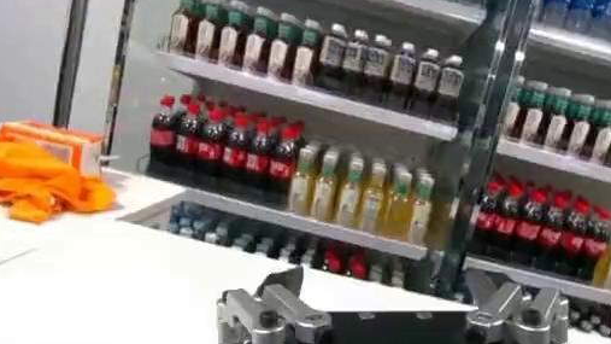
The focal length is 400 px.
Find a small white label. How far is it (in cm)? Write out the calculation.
Location: (230, 33)
Endpoints: (225, 63), (231, 27)
Apparent size = sqrt((231 - 225)^2 + (63 - 27)^2) = 36 px
Actual size ≈ 10.1 cm
Distance = focal length * actual size / apparent size = 400 * 10.1 / 36 = 112.2 cm
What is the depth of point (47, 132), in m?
0.75
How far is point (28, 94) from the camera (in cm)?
169.8
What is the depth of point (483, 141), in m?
1.05
